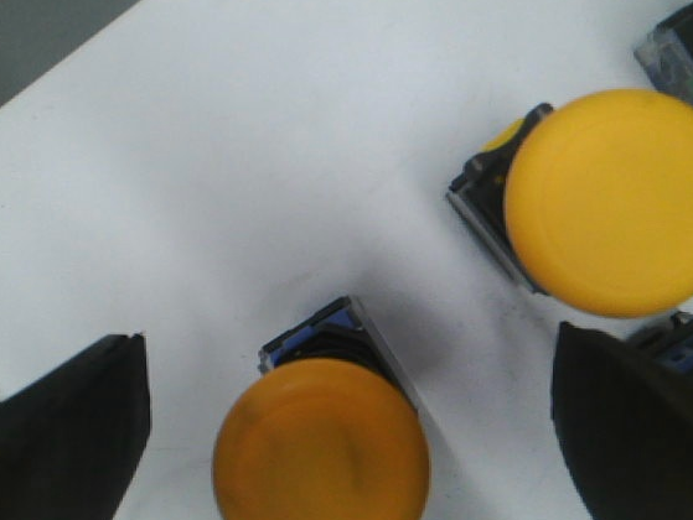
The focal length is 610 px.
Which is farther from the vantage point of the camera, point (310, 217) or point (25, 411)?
point (310, 217)

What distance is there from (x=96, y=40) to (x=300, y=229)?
0.081 metres

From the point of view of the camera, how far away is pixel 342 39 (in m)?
0.173

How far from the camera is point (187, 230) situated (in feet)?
0.584

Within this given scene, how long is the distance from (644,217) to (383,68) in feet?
0.314

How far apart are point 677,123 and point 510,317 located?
0.088 m

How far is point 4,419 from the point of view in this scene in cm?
7.3

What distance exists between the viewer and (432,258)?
0.578 feet

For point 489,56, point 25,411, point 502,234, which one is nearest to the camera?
point 25,411

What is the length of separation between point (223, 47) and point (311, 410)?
0.115m

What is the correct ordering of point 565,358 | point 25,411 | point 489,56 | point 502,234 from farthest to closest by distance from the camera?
point 489,56 > point 502,234 > point 565,358 > point 25,411

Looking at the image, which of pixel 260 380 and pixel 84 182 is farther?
pixel 84 182

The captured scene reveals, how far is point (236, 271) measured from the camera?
178 millimetres

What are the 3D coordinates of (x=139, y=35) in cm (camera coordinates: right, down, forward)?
(-6.0, -6.5, 17.5)

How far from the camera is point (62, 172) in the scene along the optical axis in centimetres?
17.8

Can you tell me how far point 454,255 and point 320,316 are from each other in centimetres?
4.3

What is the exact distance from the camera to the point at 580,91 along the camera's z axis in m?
0.171

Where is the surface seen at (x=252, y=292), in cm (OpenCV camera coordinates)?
(-2.8, 1.0, 17.9)

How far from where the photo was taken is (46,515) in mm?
74

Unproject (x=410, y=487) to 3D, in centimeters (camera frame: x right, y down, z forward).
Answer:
(1.1, 3.9, 10.6)

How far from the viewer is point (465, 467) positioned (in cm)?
18.0

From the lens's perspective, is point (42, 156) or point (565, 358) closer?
point (565, 358)

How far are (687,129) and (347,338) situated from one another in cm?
8.4
